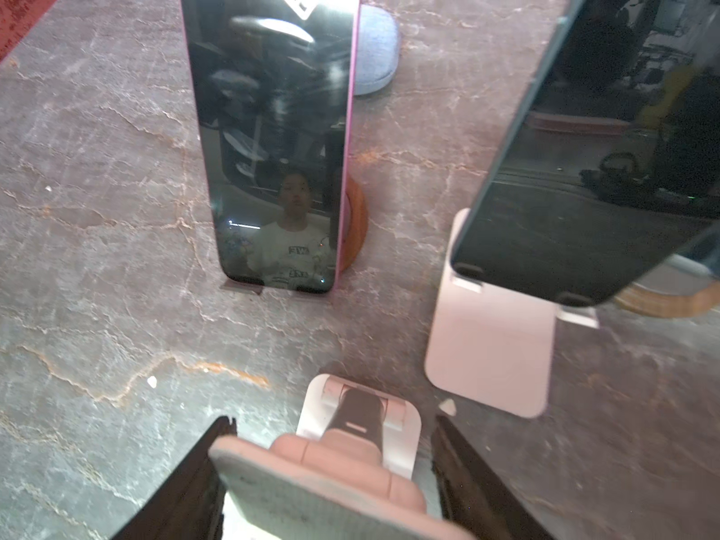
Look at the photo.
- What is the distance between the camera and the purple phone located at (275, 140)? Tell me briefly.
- Somewhere near 13.3 cm.
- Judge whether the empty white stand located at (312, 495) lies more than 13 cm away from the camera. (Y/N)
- N
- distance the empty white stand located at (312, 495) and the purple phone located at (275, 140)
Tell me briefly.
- Estimated: 12.5 cm.
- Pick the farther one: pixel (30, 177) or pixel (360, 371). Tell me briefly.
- Pixel (30, 177) sits farther back.
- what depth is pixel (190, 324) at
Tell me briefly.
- Looks like 20.2 cm.
